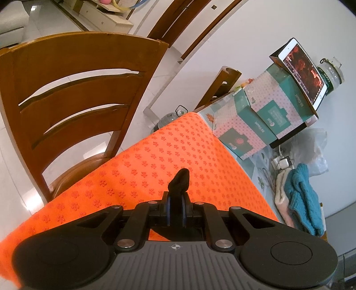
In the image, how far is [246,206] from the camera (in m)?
0.44

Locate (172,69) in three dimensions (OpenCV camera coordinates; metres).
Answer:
(-0.053, -1.383, 2.438)

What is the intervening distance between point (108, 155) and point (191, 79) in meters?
0.90

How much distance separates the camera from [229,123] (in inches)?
18.63

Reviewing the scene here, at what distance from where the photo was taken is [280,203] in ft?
1.81

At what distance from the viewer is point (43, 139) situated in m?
0.29

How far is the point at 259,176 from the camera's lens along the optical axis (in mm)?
597

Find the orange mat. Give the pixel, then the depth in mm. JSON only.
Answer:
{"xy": [144, 169], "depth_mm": 299}

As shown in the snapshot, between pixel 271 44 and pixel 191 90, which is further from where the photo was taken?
pixel 191 90

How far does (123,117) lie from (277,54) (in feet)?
1.68

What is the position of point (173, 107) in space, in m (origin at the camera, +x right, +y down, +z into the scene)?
(-0.015, -0.416, 1.413)

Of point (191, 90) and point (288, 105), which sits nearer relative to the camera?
point (288, 105)

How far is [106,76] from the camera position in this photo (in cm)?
36.8

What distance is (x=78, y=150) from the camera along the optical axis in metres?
1.00

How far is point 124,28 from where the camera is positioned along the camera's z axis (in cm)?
185.9

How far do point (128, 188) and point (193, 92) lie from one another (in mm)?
1170

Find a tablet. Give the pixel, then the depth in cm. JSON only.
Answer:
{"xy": [305, 73], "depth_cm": 33.5}

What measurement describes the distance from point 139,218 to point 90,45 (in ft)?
1.12

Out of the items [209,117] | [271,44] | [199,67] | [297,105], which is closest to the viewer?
[297,105]

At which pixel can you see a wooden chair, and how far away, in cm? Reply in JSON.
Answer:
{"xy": [73, 89], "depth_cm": 30.1}

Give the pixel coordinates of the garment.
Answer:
[179, 181]
